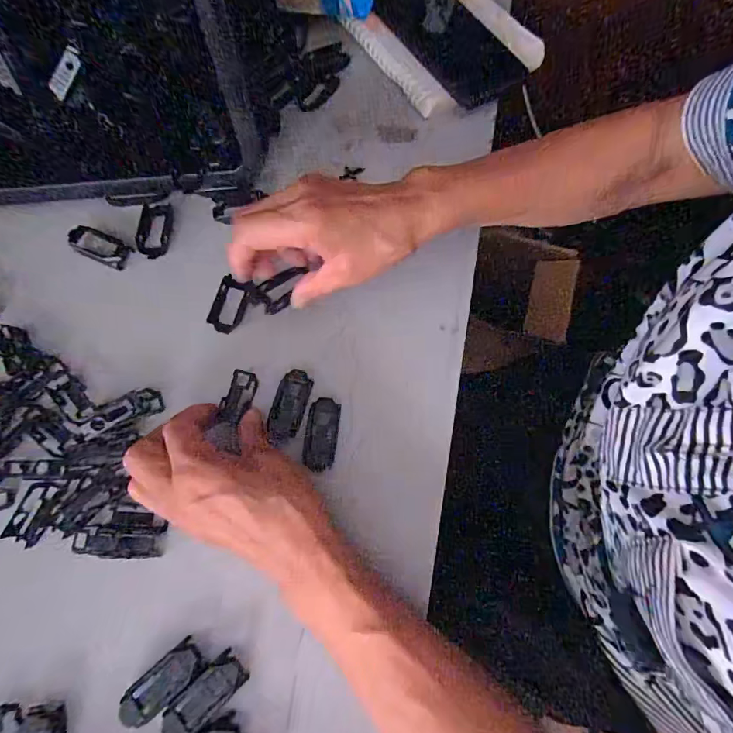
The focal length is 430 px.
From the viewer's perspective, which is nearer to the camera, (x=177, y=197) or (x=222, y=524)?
(x=222, y=524)

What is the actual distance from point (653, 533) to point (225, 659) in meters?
0.25

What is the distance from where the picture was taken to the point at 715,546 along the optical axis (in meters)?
0.18

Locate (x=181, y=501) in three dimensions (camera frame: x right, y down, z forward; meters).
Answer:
(-0.101, 0.074, 0.235)

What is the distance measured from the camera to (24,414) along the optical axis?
0.31 meters

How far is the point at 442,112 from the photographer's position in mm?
406

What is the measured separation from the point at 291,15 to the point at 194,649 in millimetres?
536

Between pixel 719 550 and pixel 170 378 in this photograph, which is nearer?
pixel 719 550

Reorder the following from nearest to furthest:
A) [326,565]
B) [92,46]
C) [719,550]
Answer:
[719,550]
[326,565]
[92,46]

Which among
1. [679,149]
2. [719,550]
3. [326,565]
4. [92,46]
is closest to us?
[719,550]

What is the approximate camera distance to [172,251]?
0.36m

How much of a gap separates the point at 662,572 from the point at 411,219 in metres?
0.23

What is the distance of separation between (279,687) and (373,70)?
512 mm

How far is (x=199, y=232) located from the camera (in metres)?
0.36

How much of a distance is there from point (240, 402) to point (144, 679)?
17.3 cm

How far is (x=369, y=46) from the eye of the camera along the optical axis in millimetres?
426

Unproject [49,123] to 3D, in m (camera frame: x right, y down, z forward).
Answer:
(-0.249, -0.190, 0.338)

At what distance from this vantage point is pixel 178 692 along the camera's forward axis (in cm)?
25.2

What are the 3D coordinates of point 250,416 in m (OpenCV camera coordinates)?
(-0.082, 0.035, 0.304)

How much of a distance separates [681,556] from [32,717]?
0.36 metres

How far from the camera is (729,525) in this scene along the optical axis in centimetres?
18.3

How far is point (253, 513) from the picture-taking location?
238 mm

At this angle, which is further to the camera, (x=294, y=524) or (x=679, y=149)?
(x=679, y=149)
